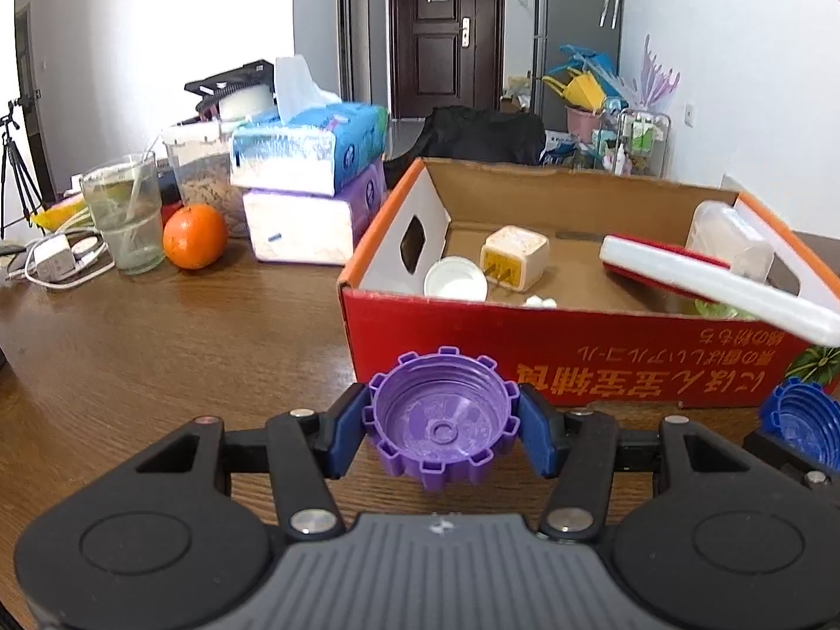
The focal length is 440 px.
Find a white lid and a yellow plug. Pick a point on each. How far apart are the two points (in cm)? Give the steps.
White lid: at (456, 278), depth ~ 28.6 cm
Yellow plug: at (515, 257), depth ~ 31.5 cm
Gap across the image ~ 4.6 cm
Depth gap = 31.5 - 28.6 = 2.9 cm
Straight-line distance = sqrt(gap across the image**2 + depth gap**2) = sqrt(4.6**2 + 2.9**2) = 5.4 cm
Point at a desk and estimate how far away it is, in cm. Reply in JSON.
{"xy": [153, 352], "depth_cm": 26.3}
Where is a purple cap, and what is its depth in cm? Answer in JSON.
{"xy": [442, 422], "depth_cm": 14.8}
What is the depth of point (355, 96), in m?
3.482
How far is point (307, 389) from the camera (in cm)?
24.3
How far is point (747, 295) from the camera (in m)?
0.191
